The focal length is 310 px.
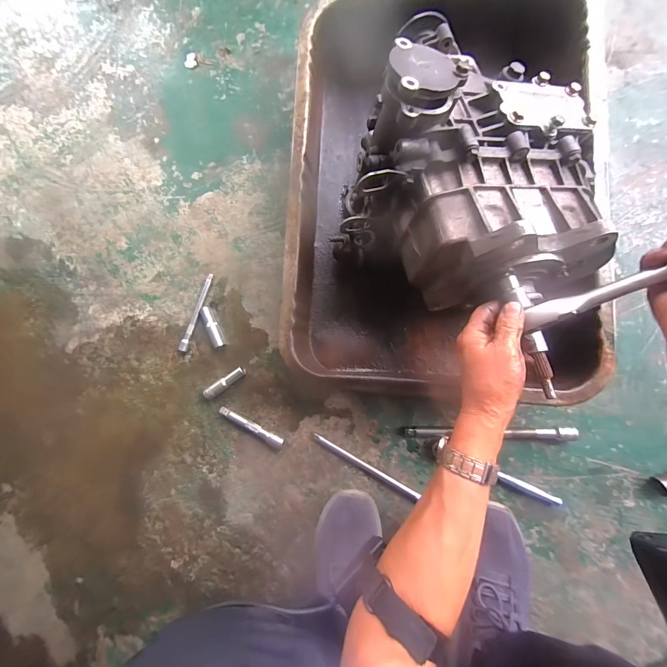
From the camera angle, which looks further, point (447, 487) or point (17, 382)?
point (17, 382)

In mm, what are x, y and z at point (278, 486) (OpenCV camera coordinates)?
(-95, 258, 531)

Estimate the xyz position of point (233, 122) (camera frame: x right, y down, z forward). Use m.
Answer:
(-0.200, -0.420, 0.595)

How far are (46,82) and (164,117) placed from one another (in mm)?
306

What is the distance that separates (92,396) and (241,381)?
0.296 meters

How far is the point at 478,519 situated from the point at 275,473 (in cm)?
34.3

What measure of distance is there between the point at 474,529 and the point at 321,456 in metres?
0.294

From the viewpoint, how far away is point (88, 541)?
0.632 m

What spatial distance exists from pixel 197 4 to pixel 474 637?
46.95 inches

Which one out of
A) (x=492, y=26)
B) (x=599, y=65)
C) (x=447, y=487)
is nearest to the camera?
(x=447, y=487)

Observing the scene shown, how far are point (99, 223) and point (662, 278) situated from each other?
0.854 metres

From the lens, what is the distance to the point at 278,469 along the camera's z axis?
0.532m

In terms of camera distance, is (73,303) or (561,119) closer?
(561,119)

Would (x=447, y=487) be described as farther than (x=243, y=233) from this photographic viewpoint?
No

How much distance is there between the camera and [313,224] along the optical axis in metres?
0.542

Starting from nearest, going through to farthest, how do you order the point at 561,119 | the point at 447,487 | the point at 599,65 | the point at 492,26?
the point at 447,487 < the point at 561,119 < the point at 599,65 < the point at 492,26

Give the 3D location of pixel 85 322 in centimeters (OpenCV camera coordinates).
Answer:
(-49.1, -2.3, 59.1)

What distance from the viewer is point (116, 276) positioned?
59.5cm

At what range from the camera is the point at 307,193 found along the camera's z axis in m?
0.500

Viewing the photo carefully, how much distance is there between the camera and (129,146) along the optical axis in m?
0.612

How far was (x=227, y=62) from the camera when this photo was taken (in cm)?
60.5

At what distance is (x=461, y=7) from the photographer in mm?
570

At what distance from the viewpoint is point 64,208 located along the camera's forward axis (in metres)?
0.612
